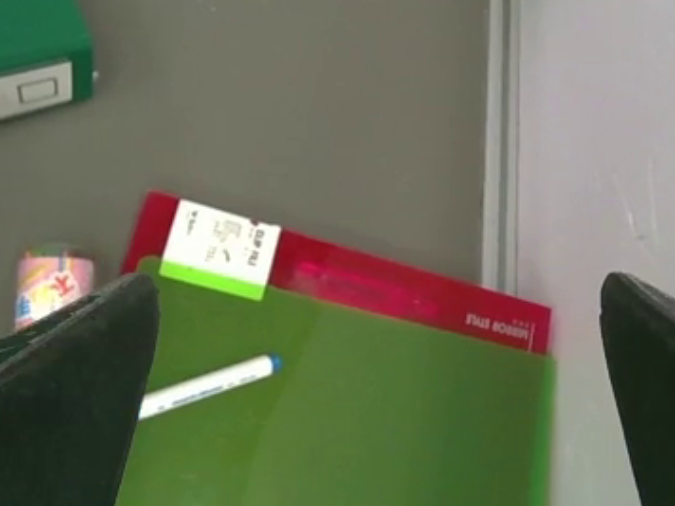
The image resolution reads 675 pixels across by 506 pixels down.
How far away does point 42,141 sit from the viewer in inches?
20.12

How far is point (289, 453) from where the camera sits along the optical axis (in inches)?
19.59

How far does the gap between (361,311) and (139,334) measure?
399mm

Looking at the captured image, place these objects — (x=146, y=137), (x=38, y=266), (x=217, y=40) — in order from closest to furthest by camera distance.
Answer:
(x=38, y=266) → (x=146, y=137) → (x=217, y=40)

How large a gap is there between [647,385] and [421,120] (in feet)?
1.67

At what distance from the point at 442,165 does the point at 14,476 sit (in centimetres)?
53.3

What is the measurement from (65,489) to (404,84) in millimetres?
542

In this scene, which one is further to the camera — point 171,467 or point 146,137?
point 146,137

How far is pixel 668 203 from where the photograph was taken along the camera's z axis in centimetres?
48.2

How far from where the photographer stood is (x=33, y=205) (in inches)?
19.64

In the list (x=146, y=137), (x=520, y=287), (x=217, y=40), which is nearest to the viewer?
(x=146, y=137)

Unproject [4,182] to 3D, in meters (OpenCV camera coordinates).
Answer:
(-0.216, -0.047, 0.497)

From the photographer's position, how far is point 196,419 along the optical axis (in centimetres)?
48.7

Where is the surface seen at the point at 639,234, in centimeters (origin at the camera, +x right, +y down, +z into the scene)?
(21.1, -1.3, 50.5)

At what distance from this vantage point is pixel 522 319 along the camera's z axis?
0.57 metres

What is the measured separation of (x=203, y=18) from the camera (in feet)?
1.88

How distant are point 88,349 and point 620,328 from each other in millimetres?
92

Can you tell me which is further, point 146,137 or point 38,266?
point 146,137

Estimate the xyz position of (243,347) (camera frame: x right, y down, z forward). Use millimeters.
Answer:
(-61, 62, 507)

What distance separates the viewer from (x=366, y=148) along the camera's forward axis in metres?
0.59

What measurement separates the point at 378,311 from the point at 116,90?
0.806ft

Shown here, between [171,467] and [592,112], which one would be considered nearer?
[171,467]

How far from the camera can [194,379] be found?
49.0 centimetres
